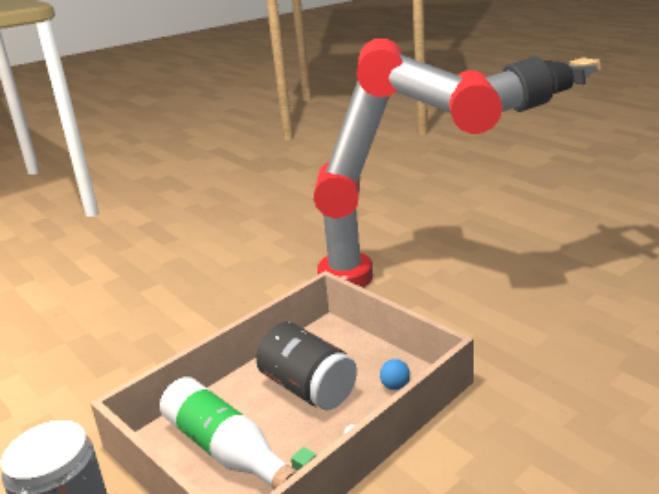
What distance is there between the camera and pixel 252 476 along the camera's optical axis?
890 mm

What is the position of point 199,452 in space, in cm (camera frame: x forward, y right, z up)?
(93.7, -16.2, -25.8)

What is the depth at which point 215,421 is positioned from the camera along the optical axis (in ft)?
2.943

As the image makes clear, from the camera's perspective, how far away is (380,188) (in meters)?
1.615

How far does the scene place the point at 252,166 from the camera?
181.1cm

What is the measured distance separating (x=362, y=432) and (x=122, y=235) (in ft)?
2.836

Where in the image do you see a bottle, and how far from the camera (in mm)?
(223, 432), 882 mm

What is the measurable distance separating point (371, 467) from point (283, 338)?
217mm

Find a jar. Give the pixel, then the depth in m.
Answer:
(307, 366), 0.945 m

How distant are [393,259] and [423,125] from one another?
692 millimetres

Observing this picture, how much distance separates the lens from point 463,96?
0.968m

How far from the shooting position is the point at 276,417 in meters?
0.976

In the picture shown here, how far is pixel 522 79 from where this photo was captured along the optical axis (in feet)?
3.252

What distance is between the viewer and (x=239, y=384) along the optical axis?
104.6cm

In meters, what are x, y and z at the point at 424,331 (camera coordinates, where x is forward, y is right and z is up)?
(1.014, 0.140, -0.121)
